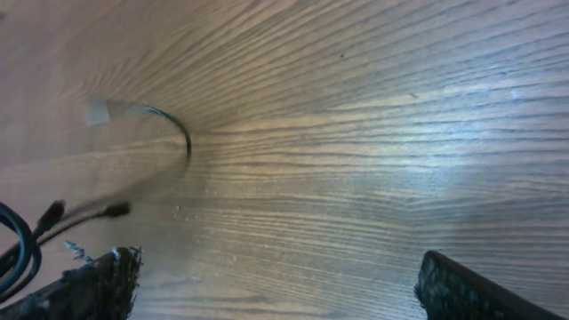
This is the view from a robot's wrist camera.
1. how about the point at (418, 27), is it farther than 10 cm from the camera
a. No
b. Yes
b
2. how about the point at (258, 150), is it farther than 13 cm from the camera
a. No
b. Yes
b
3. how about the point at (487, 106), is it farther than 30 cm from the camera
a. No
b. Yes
a
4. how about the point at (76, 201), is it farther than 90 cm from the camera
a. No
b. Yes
a
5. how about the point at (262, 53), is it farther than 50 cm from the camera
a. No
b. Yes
a
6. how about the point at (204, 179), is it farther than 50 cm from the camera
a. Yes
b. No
b
